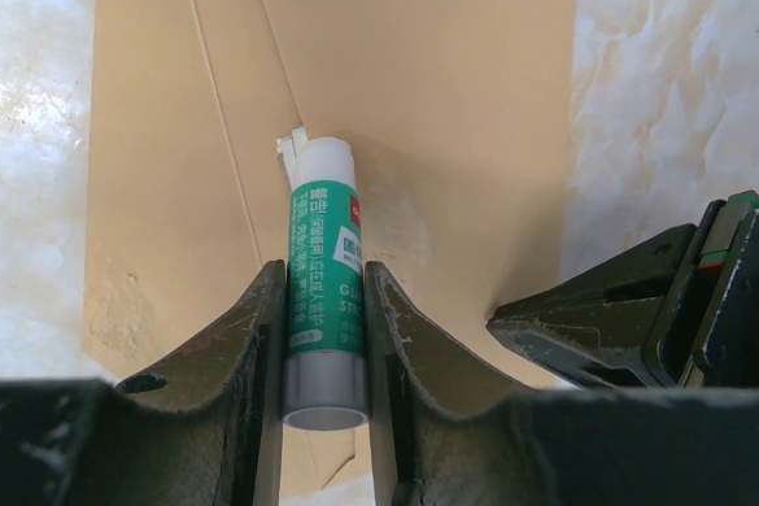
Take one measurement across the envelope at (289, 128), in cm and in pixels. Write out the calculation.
True span ~ 14.9 cm
Opposite edges: (93, 122), (569, 137)
Span in pixels = sqrt((569 - 93)**2 + (137 - 122)**2) = 476 px
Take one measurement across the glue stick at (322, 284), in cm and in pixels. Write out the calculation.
True span ~ 1.7 cm
Opposite edges: (288, 284), (361, 284)
Span in pixels = 361 - 288 = 73 px
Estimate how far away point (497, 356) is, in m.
0.228
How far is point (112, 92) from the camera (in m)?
0.149
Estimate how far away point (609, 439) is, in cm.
3.1
